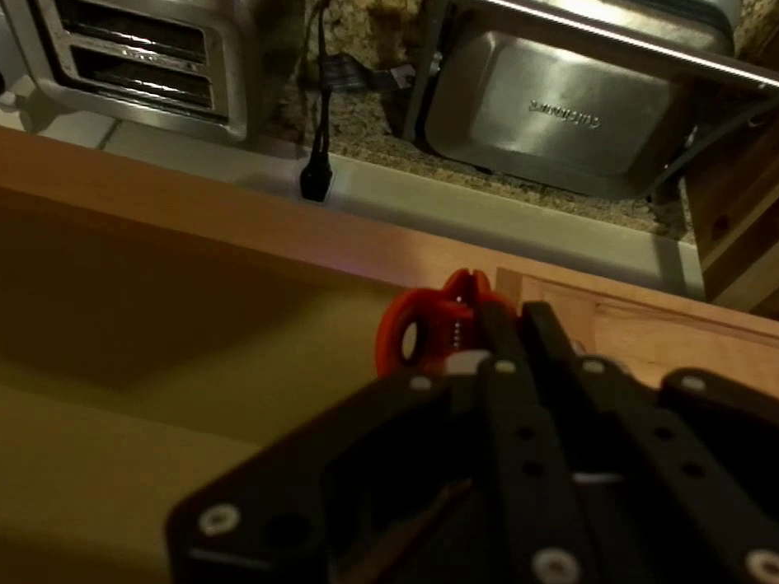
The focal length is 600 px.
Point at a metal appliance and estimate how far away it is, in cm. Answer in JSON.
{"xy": [175, 65], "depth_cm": 62.7}
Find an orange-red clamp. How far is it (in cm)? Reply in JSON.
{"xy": [434, 310], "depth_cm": 17.1}
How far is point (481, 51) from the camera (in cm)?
58.9
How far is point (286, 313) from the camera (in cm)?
34.9
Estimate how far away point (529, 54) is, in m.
0.583
